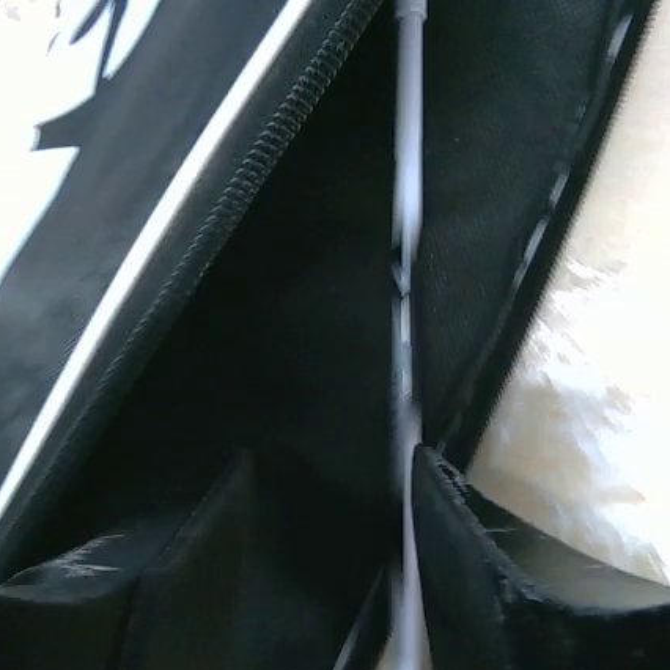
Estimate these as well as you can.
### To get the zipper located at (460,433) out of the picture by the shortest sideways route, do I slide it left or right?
right

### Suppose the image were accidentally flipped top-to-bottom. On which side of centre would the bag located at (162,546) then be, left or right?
left

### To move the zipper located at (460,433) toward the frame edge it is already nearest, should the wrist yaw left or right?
left

